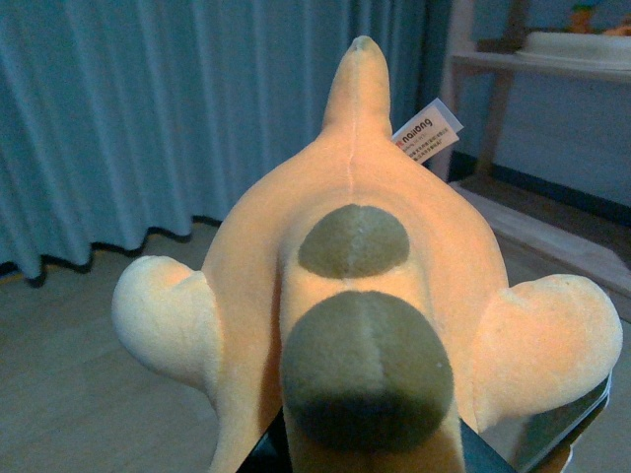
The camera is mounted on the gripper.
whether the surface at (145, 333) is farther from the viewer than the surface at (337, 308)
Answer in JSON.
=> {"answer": true}
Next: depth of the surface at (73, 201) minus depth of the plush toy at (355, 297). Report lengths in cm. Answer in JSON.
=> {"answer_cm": 91.5}
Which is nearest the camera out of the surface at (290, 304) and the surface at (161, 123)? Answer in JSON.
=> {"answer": "surface at (290, 304)"}
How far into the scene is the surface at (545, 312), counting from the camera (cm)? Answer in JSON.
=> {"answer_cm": 12.2}
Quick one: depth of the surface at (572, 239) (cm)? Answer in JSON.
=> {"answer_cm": 102.2}
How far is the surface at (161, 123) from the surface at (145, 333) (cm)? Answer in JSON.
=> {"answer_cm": 96.9}
